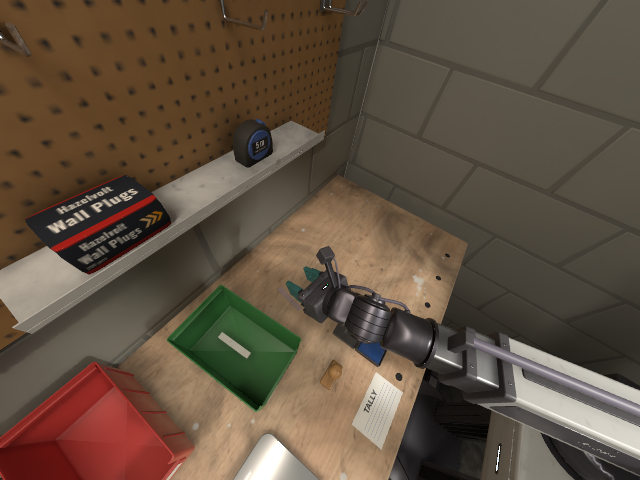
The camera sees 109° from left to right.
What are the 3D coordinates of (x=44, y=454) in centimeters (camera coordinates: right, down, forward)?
(-48.9, 38.0, 40.4)

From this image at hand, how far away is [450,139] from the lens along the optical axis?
0.80m

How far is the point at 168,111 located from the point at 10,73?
0.14 m

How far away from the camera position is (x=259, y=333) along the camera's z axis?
23.80 inches

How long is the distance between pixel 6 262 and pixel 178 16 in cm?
35.3

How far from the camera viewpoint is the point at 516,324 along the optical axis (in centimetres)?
112.5

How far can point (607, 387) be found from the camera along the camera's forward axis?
0.34 m

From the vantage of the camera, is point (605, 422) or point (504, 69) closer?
point (605, 422)

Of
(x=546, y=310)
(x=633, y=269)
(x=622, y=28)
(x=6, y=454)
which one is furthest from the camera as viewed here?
(x=546, y=310)

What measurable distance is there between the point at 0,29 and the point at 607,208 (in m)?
1.22

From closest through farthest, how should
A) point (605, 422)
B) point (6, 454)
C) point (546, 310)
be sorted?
1. point (605, 422)
2. point (6, 454)
3. point (546, 310)

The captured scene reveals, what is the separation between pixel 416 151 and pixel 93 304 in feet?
3.36

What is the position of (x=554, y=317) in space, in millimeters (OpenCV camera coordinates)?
(1018, 336, 989)

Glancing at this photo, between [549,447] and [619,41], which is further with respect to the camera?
[619,41]

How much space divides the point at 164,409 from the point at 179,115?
587mm

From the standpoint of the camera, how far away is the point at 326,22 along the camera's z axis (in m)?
0.48

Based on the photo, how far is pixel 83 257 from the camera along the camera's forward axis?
253 millimetres

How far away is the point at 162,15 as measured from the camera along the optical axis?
0.863 ft

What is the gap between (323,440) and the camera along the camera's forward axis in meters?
0.49

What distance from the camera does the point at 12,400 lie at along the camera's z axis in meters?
0.38

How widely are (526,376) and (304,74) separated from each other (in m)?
0.68

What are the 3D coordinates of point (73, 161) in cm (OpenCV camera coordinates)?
(-28.8, -9.2, 26.6)

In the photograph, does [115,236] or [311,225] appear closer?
[115,236]
